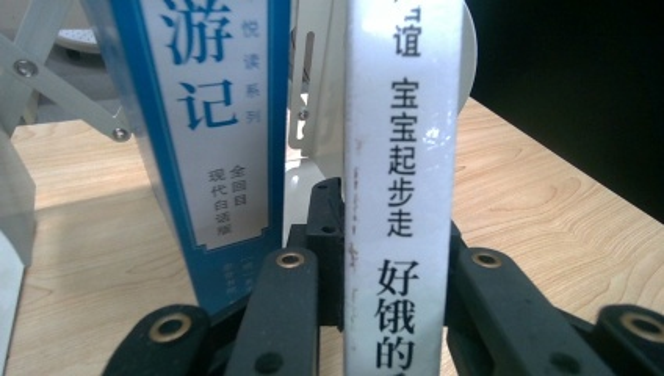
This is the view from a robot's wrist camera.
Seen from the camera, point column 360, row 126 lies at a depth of 0.059 m.
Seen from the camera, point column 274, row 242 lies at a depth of 0.084 m.
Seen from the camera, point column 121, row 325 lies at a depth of 0.187 m.
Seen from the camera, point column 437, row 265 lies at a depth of 0.064 m.
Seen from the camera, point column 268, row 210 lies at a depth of 0.084 m.
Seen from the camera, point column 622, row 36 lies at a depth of 0.851 m.
